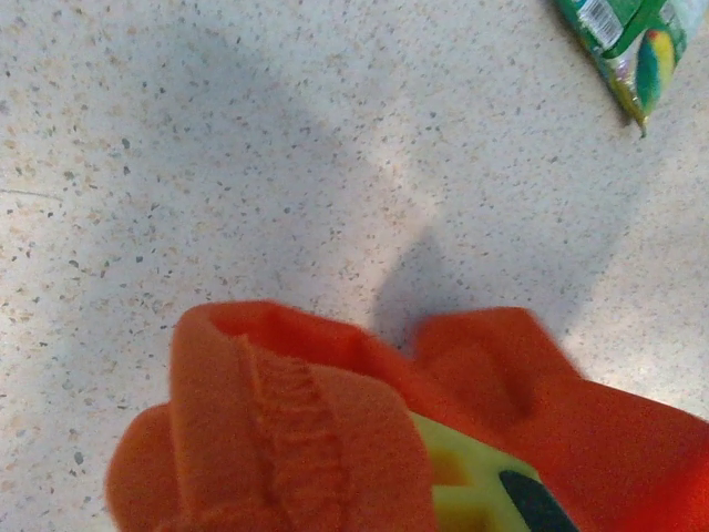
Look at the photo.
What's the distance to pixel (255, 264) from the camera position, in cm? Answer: 22.0 cm.
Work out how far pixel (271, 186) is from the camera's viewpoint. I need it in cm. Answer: 22.1 cm.
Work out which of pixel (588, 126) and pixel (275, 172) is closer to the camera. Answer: Pixel (275, 172).
